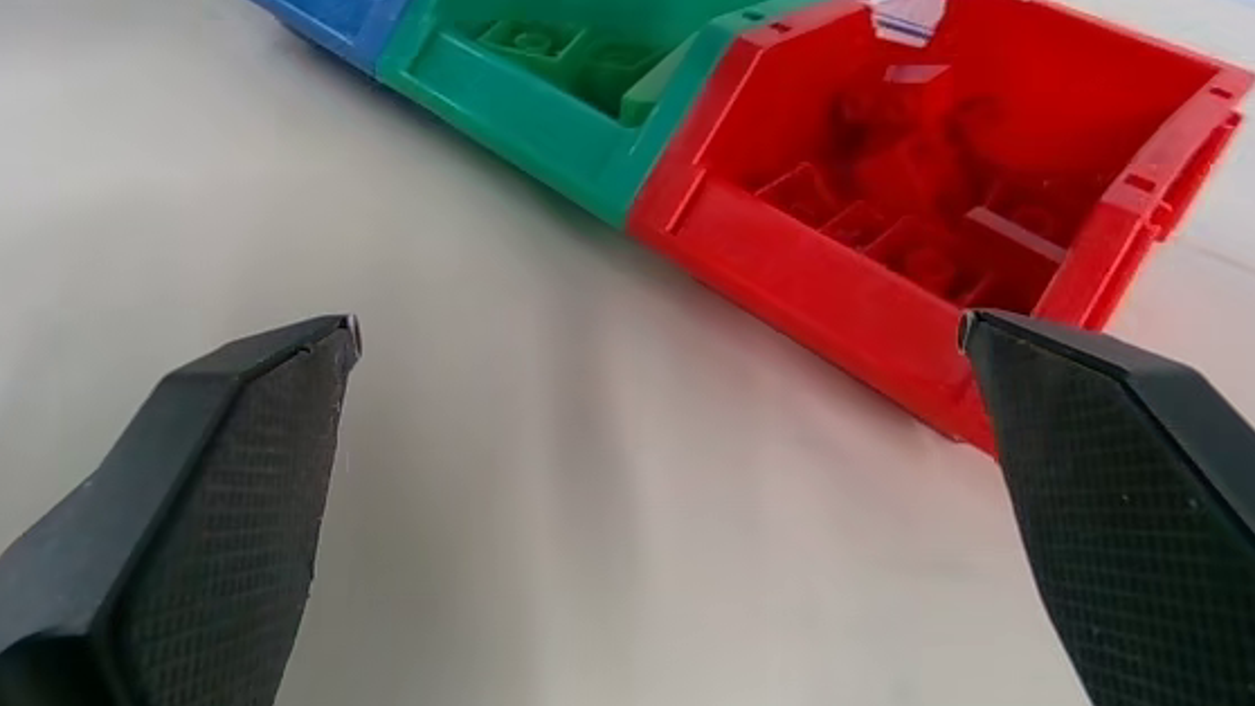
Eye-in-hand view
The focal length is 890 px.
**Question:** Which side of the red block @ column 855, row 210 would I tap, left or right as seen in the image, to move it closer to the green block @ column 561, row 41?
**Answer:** right

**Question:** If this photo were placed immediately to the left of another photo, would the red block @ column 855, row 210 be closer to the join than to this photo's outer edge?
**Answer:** yes

